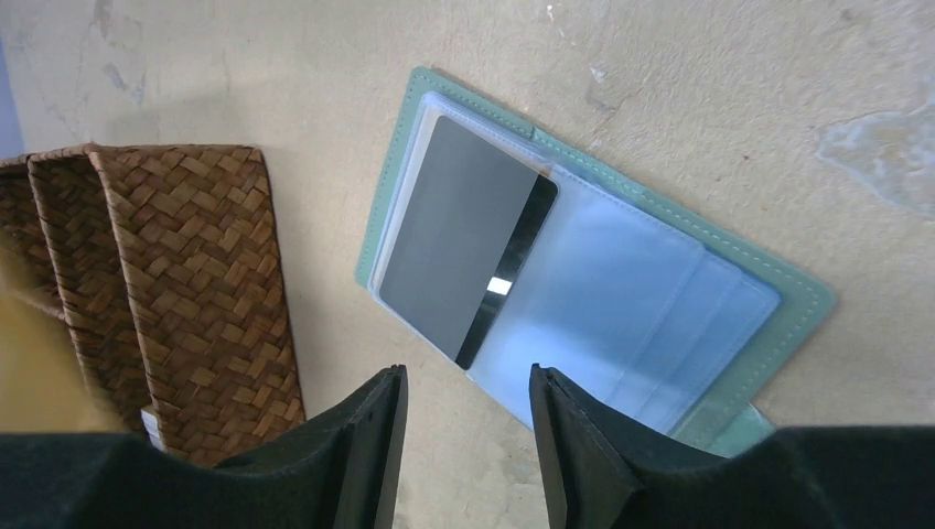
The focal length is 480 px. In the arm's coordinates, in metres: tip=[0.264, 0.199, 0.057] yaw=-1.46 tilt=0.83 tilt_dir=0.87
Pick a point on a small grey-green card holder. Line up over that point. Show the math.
Small grey-green card holder: pixel (712, 423)
Going straight down, the gripper lands at: (535, 351)
Offset right in the image ≈ 0.061 m
Offset up in the image ≈ -0.014 m
Image right, in the arm's axes = (cos(yaw), sin(yaw)) = (cos(-1.46), sin(-1.46)) = (0.111, -0.994)
Image up, in the arm's axes = (-sin(yaw), cos(yaw)) = (0.994, 0.111)
Move = offset right × image right + offset up × image up = 0.061 × (0.111, -0.994) + (-0.014) × (0.994, 0.111) = (-0.007, -0.062) m
New position = tip + move = (0.264, 0.199) + (-0.007, -0.062) = (0.257, 0.137) m
Length of the move = √((-0.007)² + (-0.062)²) = 0.062 m
Lined up before the move (within 0.02 m)? 0.062 ≥ 0.02, so no
